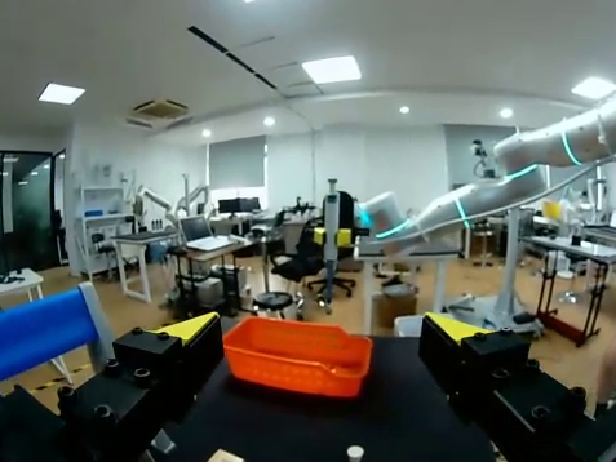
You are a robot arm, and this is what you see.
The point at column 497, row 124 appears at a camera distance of 13.6 ft.
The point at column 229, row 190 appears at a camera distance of 19.8 ft.
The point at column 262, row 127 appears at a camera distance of 16.1 ft.
